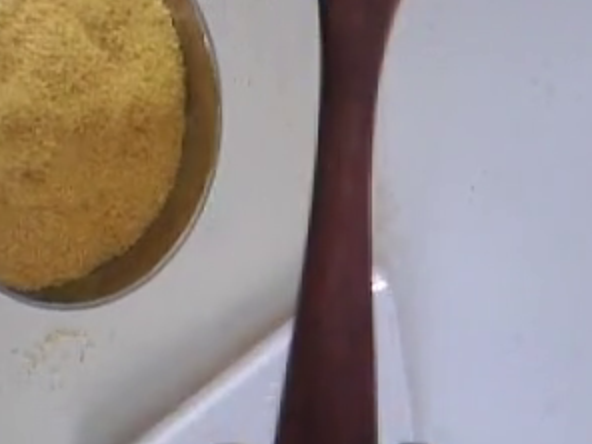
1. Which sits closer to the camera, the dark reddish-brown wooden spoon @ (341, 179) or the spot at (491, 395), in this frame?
the dark reddish-brown wooden spoon @ (341, 179)
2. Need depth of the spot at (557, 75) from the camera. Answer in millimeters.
about 536 millimeters
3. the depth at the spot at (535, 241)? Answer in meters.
about 0.576 meters
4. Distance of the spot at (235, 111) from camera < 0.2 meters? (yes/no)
no
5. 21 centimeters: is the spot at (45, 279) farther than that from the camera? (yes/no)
yes
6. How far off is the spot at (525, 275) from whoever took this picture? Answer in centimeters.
about 58.7 centimeters
